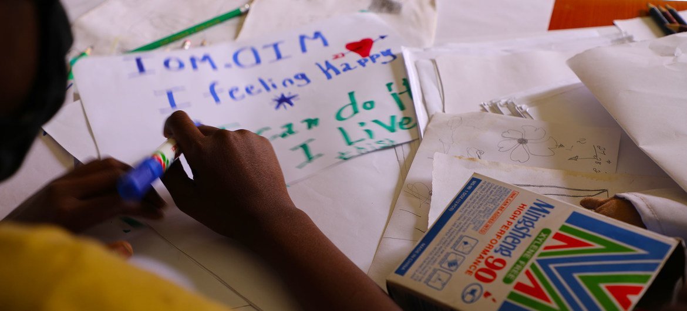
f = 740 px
Tell me how wide the blue marker located at (x=148, y=172) is. I need it in inches. Return JSON. -> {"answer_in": 0.6}
Whats the length of the paper with creases located at (x=261, y=93)
I need it in inches. Return JSON. -> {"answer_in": 11.6}
